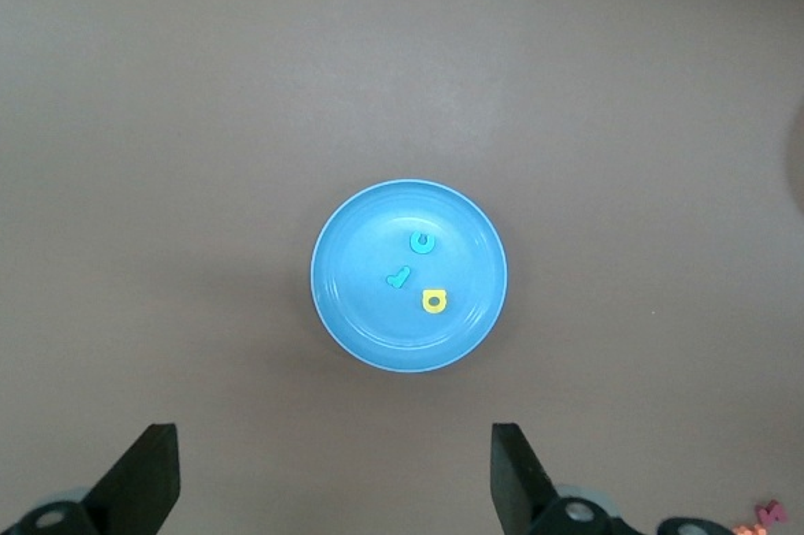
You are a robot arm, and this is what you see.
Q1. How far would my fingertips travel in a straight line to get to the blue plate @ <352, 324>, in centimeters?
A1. 39.1

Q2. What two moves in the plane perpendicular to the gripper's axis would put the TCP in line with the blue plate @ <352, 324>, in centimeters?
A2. left: 0.8, then down: 6.6

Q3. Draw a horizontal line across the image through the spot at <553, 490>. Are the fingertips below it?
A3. no

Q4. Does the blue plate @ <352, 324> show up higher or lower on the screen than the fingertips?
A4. higher

